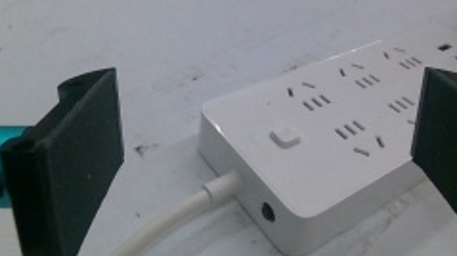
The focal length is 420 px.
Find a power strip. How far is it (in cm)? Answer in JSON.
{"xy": [310, 132], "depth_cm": 21.1}
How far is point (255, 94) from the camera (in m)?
0.232
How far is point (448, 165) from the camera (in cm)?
9.4
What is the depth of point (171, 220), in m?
0.182
